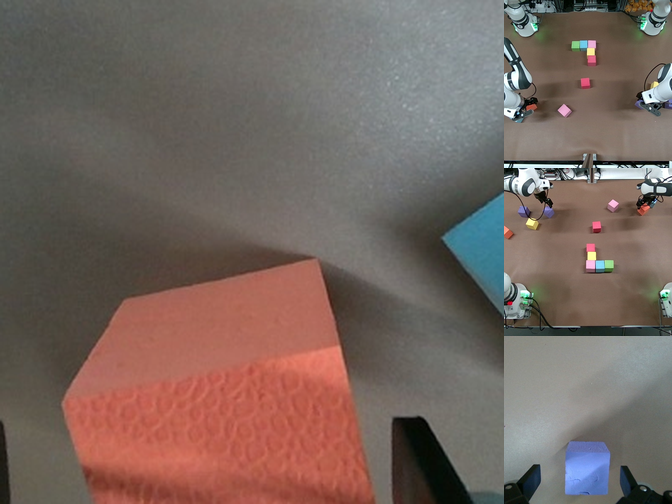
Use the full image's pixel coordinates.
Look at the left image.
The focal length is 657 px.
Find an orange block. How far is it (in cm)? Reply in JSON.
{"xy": [224, 433], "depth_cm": 13.4}
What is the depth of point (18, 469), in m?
0.21
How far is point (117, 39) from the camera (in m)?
0.18
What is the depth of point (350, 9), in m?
0.18
